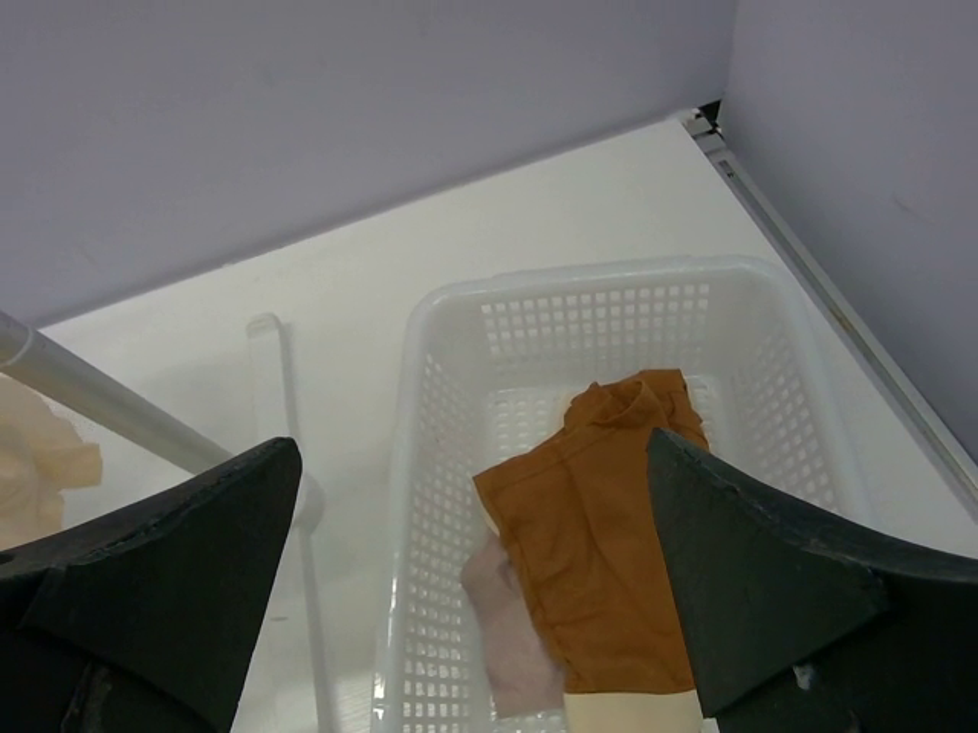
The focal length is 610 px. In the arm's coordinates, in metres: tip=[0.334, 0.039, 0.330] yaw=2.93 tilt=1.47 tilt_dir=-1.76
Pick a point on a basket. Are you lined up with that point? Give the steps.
Basket: at (612, 313)
Where the gripper would land, going straight down: (566, 643)
Gap right in the image ≈ 0.052 m
Gap up in the image ≈ 0.214 m
Image right, in the arm's axes = (cos(yaw), sin(yaw)) = (cos(2.93), sin(2.93)) = (-0.978, 0.210)
Image up, in the arm's axes = (-sin(yaw), cos(yaw)) = (-0.210, -0.978)
Move = gap right × image right + gap up × image up = 0.052 × (-0.978, 0.210) + 0.214 × (-0.210, -0.978) = (-0.096, -0.198) m
New position = tip + move = (0.334, 0.039) + (-0.096, -0.198) = (0.238, -0.159) m
Length of the move = √((-0.096)² + (-0.198)²) = 0.220 m
Lined up (within 0.02 m)? 0.220 ≥ 0.02, so no
